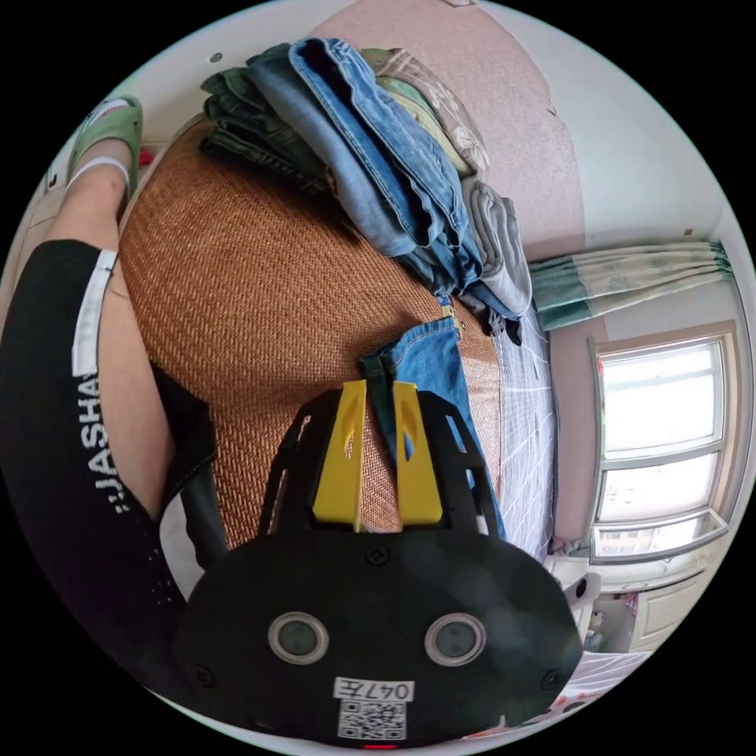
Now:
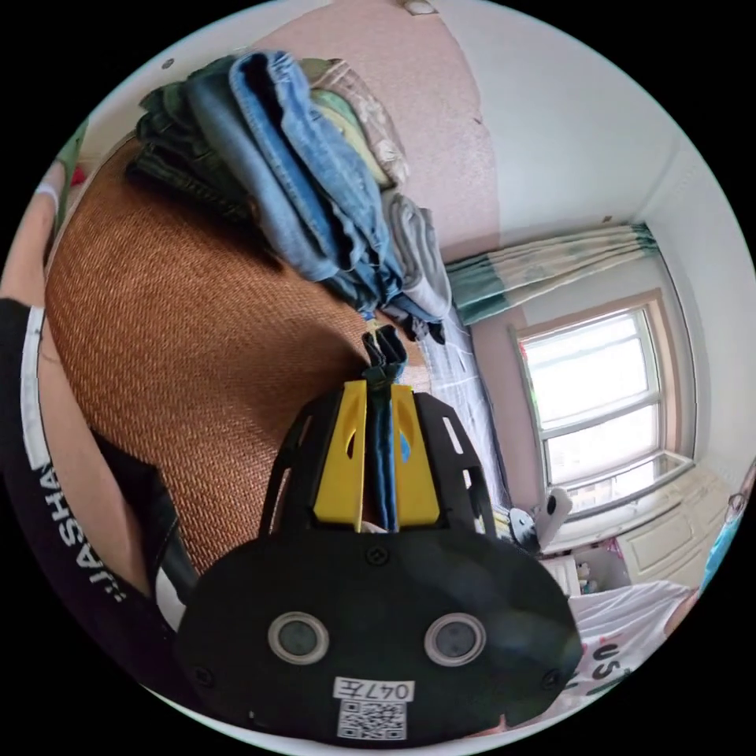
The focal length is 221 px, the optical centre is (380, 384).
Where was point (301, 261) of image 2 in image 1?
[378, 233]
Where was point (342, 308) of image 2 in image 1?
[418, 289]
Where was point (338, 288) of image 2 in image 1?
[414, 268]
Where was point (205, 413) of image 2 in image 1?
[268, 364]
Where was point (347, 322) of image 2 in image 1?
[422, 304]
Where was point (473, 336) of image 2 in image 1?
[551, 343]
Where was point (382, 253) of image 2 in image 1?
[461, 234]
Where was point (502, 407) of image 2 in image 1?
[569, 425]
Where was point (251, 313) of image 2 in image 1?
[325, 279]
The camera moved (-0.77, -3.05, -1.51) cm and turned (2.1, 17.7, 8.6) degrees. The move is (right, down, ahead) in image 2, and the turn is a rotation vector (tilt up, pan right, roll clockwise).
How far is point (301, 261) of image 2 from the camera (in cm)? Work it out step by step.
Match in image 1: (378, 233)
Lens distortion: too large to triangulate
Depth ≈ 38.5 cm
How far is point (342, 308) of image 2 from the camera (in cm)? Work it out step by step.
Match in image 1: (418, 289)
Lens distortion: small
Without the rotation = (418, 289) rotated by (-2.1, -17.7, -8.6) degrees = (335, 299)
Shift in y = 299 − 308 = -9 px, too small to triangulate
Depth ≈ 66.2 cm
